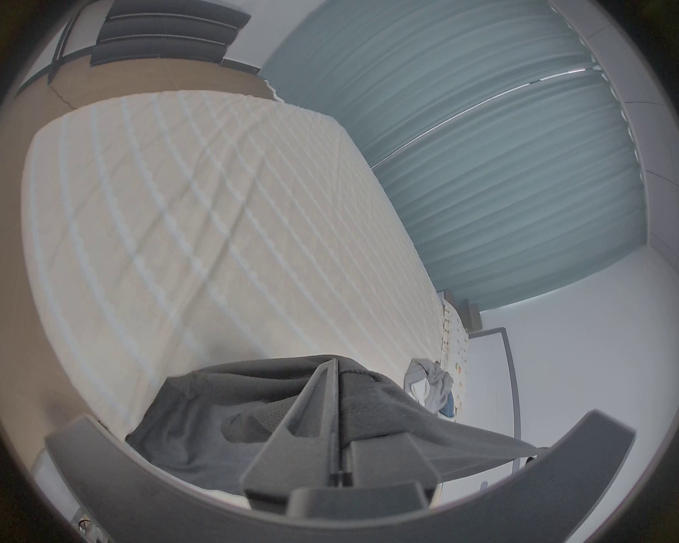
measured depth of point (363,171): 97 centimeters.
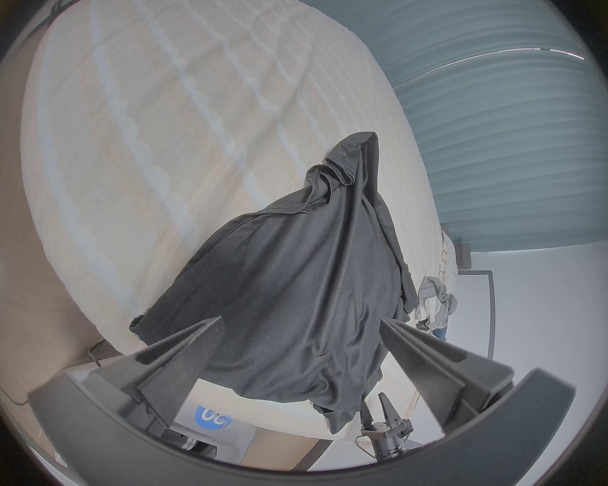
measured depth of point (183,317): 11 centimeters.
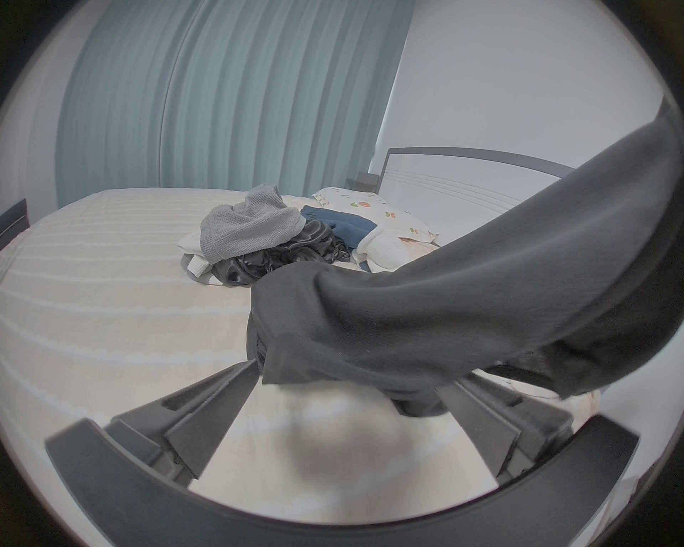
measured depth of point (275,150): 118 centimeters.
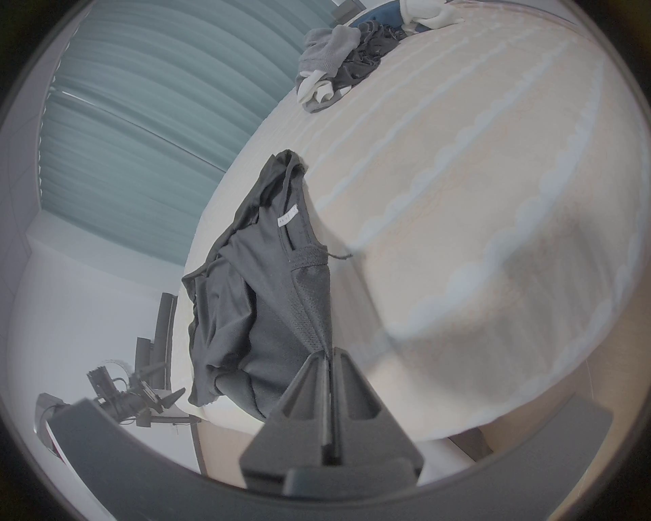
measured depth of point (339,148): 21 centimeters.
